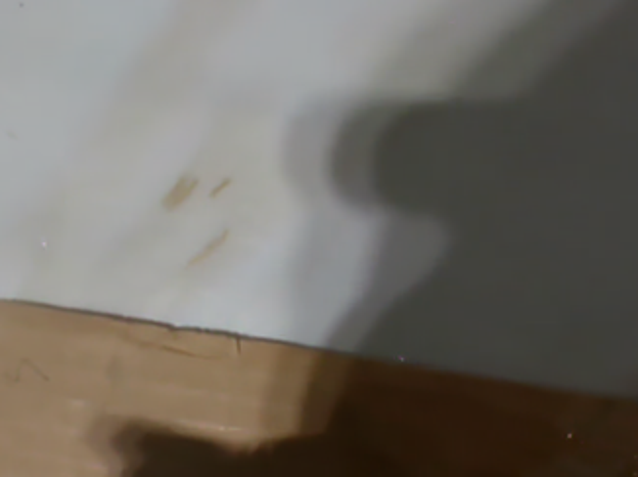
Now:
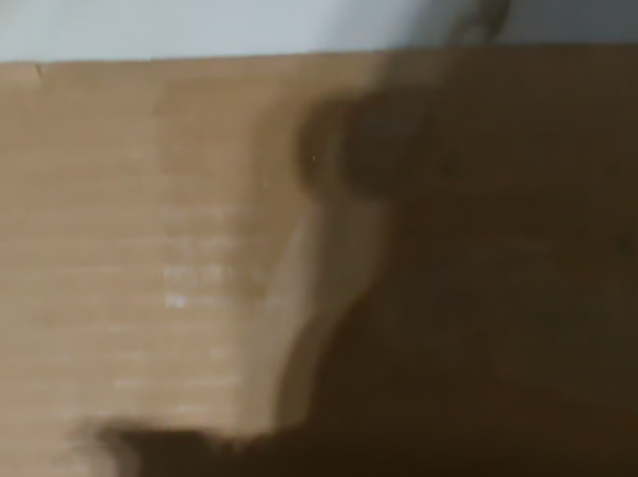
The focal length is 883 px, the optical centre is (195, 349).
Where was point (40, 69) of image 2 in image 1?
[239, 343]
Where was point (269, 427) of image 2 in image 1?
out of view
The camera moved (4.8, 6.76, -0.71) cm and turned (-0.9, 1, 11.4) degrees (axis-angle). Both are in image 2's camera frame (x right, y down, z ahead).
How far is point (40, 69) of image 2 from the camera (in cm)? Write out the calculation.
Same point in image 1: (239, 343)
Lens distortion: small
With the camera's turn undone = (239, 343) rotated by (0.9, -1, -11.4) degrees = (220, 322)
Parallax in y = 322 - 69 = 253 px
Pixels from centre = 322 - 349 = -27 px
Depth = (focal length * move down - pixels from centre * move ahead) / parallax = (883 * 6.76 - (-27) * (-0.71)) / 253 = (5969.08 - 19.17) / 253 = 5949.91 / 253 = 23.5 cm
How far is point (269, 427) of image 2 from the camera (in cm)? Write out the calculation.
Same point in image 1: out of view, so can't triangulate
Depth: about 24.0 cm
